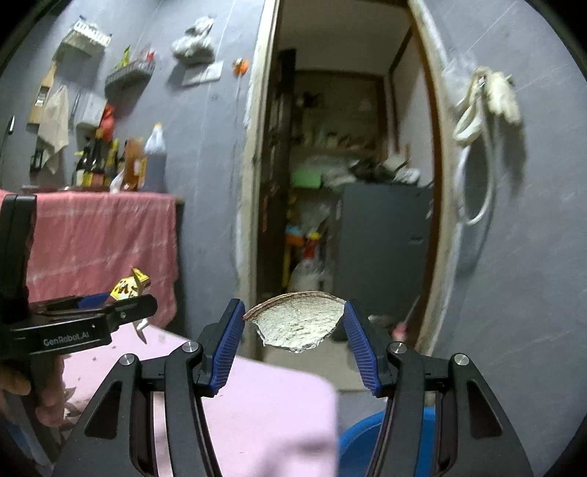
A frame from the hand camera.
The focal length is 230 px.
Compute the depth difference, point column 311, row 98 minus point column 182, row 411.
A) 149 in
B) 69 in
B
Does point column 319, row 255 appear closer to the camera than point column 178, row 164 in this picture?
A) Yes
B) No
B
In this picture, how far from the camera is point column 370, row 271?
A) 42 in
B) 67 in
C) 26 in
A
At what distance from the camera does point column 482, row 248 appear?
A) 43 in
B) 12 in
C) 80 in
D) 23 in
D
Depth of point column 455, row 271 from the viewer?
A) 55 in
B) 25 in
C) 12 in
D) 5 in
B
